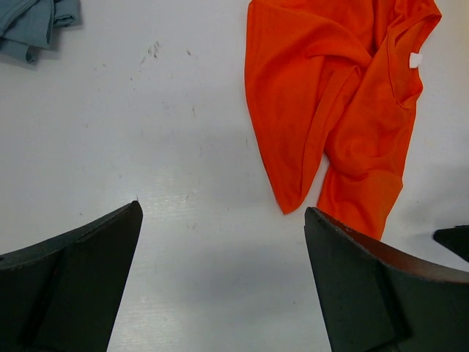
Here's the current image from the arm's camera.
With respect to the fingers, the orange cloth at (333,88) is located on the right.
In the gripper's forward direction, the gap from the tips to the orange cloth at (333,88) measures 26.1 centimeters.
